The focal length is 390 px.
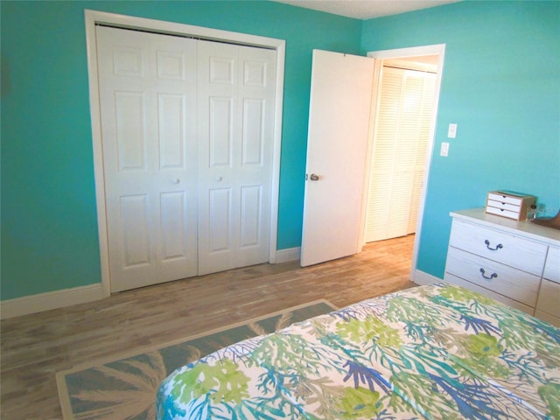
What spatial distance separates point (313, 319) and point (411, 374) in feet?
1.47

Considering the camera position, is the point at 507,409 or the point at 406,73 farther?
the point at 406,73

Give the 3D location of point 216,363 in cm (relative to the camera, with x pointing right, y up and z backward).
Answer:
(-22, -53, -134)

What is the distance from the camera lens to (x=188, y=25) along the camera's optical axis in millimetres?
2916

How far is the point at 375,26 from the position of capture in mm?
3729

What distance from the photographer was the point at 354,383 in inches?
49.8

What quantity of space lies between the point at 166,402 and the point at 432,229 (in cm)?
279

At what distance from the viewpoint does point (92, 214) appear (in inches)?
112

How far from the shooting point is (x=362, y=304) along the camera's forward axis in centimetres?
179

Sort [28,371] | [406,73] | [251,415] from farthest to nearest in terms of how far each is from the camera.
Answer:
1. [406,73]
2. [28,371]
3. [251,415]

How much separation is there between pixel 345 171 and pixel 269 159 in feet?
2.49

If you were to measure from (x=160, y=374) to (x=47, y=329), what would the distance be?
959 mm

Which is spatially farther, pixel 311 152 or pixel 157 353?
pixel 311 152

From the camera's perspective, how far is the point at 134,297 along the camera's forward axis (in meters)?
3.03

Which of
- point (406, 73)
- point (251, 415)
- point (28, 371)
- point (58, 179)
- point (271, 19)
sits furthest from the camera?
point (406, 73)

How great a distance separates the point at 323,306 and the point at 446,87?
6.69 ft

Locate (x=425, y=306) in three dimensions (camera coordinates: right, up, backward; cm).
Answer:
(65, -43, -174)

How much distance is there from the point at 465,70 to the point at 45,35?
299 cm

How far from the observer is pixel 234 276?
11.4ft

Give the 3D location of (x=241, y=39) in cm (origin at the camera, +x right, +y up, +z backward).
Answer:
(-32, 138, -316)

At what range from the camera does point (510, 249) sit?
2422mm

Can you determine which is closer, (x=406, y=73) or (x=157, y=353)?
(x=157, y=353)

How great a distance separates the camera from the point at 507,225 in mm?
2480
